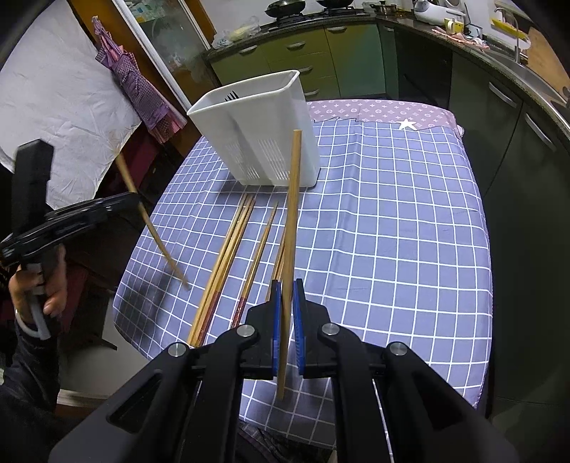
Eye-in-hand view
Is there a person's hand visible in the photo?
Yes, a hand is visible at the left side.
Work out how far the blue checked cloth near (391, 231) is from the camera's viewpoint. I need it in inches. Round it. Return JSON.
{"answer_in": 10}
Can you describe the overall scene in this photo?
A table with a checked covering stands in a kitchen with dark green cabinets, and several thin wooden sticks and a white container are on it. Black gripper parts show at the bottom edge, and another black gripper is at the left with a person's hand near it.
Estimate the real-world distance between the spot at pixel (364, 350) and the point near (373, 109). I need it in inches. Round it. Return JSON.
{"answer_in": 18}
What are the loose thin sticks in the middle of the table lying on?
The checked tablecloth
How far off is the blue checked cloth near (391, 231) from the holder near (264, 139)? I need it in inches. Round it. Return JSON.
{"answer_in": 8}
